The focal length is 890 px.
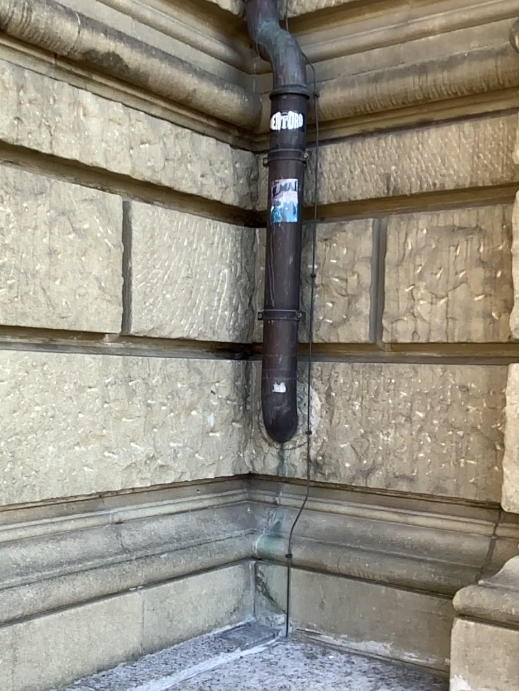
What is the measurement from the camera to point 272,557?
336cm

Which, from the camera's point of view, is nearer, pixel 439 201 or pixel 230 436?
pixel 439 201

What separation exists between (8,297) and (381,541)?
1.48 m

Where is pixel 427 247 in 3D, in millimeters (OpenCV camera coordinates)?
(566, -329, 3038)

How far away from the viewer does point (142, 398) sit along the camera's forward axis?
2.96 m

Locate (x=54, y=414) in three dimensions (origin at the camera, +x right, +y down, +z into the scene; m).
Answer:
(-0.61, 0.21, 2.62)

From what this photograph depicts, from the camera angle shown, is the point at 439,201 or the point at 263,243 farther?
the point at 263,243

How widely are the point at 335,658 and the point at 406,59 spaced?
2068 mm

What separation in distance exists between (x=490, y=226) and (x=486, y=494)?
87cm

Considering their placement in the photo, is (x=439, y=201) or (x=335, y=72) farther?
(x=335, y=72)

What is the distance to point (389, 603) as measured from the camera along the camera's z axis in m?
2.94

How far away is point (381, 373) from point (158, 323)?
790 millimetres

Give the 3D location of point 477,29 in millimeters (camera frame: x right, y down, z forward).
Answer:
(730, -1057, 3061)

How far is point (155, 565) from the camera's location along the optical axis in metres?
2.87

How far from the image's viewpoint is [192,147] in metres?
3.20

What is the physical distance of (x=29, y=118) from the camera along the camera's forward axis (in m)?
2.56

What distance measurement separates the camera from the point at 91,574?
2645mm

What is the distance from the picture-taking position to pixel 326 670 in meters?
2.76

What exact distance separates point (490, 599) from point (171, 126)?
1.87 m

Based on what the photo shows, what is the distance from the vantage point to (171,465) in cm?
308

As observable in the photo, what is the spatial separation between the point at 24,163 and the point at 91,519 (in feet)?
3.67
